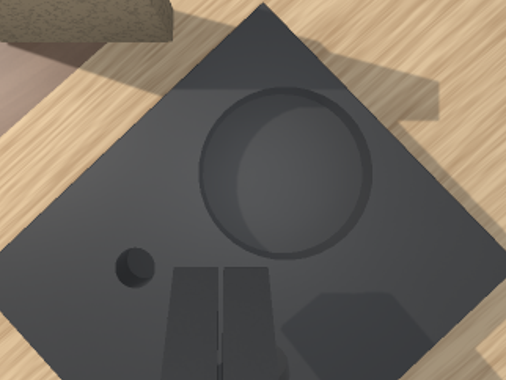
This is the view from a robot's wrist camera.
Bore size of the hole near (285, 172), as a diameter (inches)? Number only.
2.1
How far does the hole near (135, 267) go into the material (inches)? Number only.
0.5
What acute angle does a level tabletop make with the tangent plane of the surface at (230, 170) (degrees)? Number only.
0
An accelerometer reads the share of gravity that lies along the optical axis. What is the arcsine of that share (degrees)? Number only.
88
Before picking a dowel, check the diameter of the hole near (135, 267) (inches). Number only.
0.5
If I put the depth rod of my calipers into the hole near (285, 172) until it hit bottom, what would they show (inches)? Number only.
0.5
